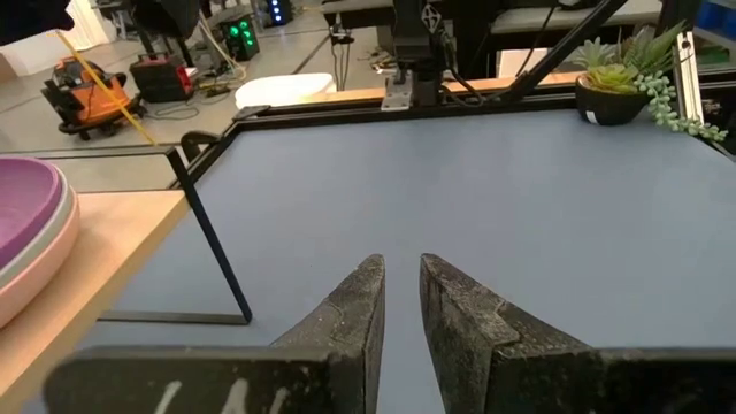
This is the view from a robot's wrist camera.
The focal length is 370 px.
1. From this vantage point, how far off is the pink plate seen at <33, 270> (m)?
Approx. 0.177m
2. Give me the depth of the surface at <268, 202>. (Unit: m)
Approx. 0.513m
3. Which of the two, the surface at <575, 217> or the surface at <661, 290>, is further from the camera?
The surface at <575, 217>
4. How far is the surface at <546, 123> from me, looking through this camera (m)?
Approx. 0.589m
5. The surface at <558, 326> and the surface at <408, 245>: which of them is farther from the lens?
The surface at <408, 245>
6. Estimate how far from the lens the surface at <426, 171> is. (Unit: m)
Approx. 0.524m
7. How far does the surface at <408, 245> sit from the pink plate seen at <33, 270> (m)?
Approx. 0.308m
